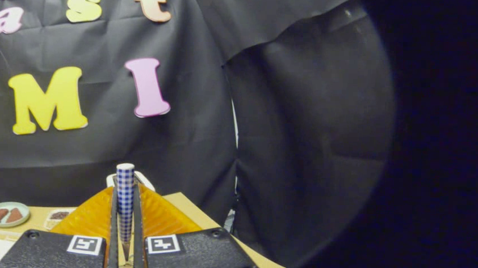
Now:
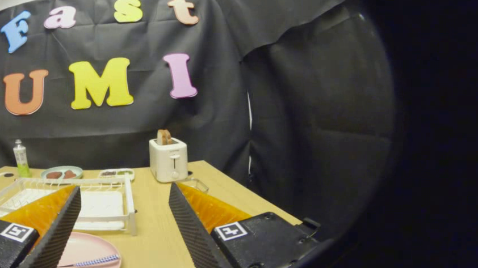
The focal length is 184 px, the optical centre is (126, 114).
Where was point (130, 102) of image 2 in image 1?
[83, 125]
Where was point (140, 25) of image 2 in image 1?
[98, 25]
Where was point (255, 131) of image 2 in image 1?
[242, 150]
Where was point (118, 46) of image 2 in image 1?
[68, 52]
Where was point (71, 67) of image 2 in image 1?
[11, 81]
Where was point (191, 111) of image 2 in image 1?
[163, 132]
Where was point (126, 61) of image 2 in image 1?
[77, 71]
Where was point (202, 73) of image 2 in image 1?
[176, 82]
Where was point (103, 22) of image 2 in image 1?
[53, 24]
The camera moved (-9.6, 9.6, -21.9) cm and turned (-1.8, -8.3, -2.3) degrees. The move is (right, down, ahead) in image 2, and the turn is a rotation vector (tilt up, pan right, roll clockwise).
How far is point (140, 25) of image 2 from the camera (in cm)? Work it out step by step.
Match in image 1: (98, 25)
Lens distortion: too large to triangulate
Depth by eye ≈ 104.4 cm
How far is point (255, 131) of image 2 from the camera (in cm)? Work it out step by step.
Match in image 1: (242, 150)
Lens distortion: too large to triangulate
Depth by eye ≈ 90.8 cm
